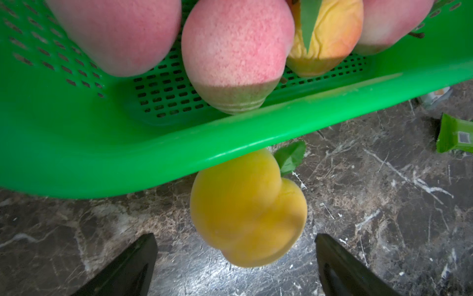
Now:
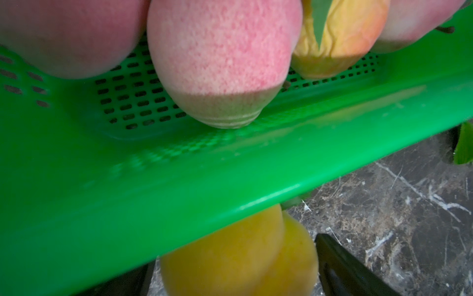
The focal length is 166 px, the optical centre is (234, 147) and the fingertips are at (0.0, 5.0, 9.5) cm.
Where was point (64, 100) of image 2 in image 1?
[113, 94]
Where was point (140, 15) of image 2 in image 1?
[176, 31]
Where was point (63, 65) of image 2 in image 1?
[122, 66]
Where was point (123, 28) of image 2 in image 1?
[165, 40]
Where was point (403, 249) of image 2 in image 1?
[389, 225]
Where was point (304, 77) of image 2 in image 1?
[299, 75]
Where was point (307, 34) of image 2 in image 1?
[300, 41]
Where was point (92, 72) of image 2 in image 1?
[139, 71]
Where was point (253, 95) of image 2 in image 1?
[259, 86]
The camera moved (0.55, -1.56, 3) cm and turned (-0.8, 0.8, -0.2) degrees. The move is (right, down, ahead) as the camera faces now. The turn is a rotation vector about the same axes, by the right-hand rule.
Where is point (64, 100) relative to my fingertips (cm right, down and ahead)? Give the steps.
Same point in image 1: (113, 94)
Lens distortion: small
With the camera's turn undone = (113, 94) rotated by (0.8, -0.8, 0.2) degrees = (109, 90)
Shift in x = 109 - 64 = 45 px
Pixels from centre = 109 - 234 = -125 px
Depth = (focal length * move right - pixels from centre * move ahead) / shift = (166 * 0.55 - (-125) * 3) / 45 = (91.3 - (-375)) / 45 = 466.3 / 45 = 10.4 cm
Right of the camera ~ -10.7 cm
Down from the camera ~ -2.7 cm
From the fingertips = (right, down, depth) - fingertips = (-10.7, -2.7, 10.4) - (0.0, 5.0, 9.5) = (-10.7, -7.7, 0.9) cm
Would the fingertips close on that exact spot? no
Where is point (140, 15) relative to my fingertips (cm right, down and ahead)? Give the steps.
Same point in image 1: (176, 31)
Lens distortion: small
With the camera's turn undone = (176, 31) rotated by (0.8, -0.8, 0.2) degrees = (173, 27)
Shift in x = 173 - 140 = 33 px
Pixels from centre = 173 - 234 = -61 px
Depth = (focal length * move right - pixels from centre * move ahead) / shift = (166 * 0.55 - (-61) * 3) / 33 = (91.3 - (-183)) / 33 = 274.3 / 33 = 8.3 cm
Right of the camera ~ -4.7 cm
Down from the camera ~ -6.2 cm
From the fingertips = (right, down, depth) - fingertips = (-4.7, -6.2, 8.3) - (0.0, 5.0, 9.5) = (-4.7, -11.2, -1.2) cm
Would the fingertips close on that exact spot? no
